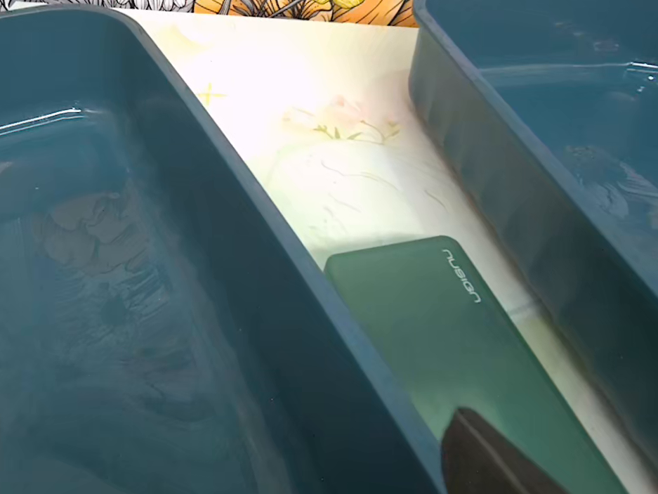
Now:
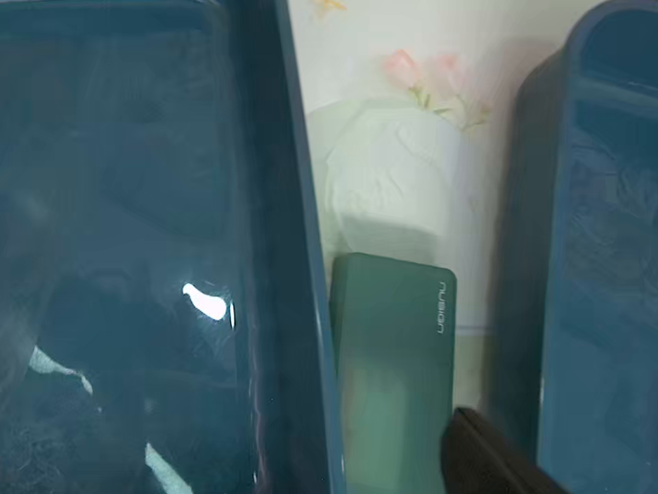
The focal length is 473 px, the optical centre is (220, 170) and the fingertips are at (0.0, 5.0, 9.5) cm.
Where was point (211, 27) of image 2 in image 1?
[100, 129]
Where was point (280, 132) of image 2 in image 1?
[200, 172]
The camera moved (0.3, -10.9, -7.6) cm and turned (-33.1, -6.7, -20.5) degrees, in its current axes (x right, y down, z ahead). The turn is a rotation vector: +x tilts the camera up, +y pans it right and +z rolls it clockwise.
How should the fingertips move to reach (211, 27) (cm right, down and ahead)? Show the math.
Same point in image 1: (100, 129)
Lens distortion: small
Without the rotation = (100, 129) rotated by (33.1, 6.7, 20.5) degrees = (218, -234)
Parallax in y = -234 - 27 = -261 px
Pixels from centre = -234 - 170 = -404 px
Depth = (focal length · move down - pixels from centre · move ahead) / parallax = (473 · (-10.9) - (-404) · (-7.6)) / (-261) = (-5155.7 - 3070.4) / (-261) = -8226.1 / (-261) = 31.5 cm
Right of the camera ≈ -0.6 cm
Down from the camera ≈ -8.9 cm
Offset = (right, down, depth) - fingertips = (-0.6, -8.9, 31.5) - (0.0, 5.0, 9.5) = (-0.6, -13.9, 22.0) cm
Between the fingers? no
